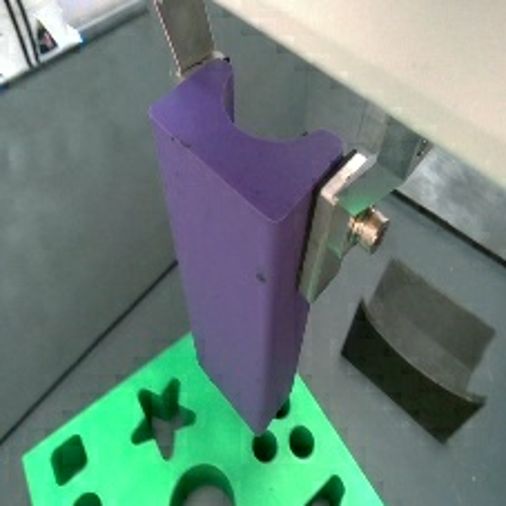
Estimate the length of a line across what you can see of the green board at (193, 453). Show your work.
Real size ≈ 27.0 cm
Edge pixels: (27, 453), (348, 453)
Size in pixels = 348 - 27 = 321 px
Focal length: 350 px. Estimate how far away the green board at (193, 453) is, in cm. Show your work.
Depth = focal length · real size / size in pixels = 350 · 27.0 / 321 = 29.4 cm
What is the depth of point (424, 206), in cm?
48.8
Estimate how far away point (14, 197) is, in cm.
34.4
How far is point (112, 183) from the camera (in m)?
0.40
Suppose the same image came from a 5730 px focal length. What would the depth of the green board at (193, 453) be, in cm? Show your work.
Depth = focal length · real size / size in pixels = 5730 · 27.0 / 321 = 482.0 cm
